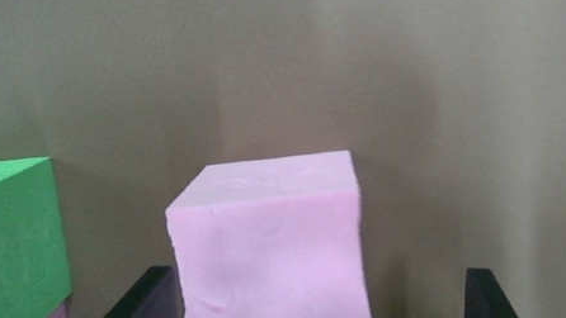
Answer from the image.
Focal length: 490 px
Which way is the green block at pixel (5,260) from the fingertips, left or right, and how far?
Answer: Best guess: 11.3 centimetres left.
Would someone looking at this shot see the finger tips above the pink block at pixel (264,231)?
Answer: No.
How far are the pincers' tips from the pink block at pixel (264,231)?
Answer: My estimate: 3.5 centimetres.
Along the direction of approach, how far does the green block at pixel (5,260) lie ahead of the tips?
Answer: The green block at pixel (5,260) is 1.0 centimetres ahead.
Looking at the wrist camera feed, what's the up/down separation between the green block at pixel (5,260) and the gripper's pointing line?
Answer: Nudge it 0.8 centimetres up.
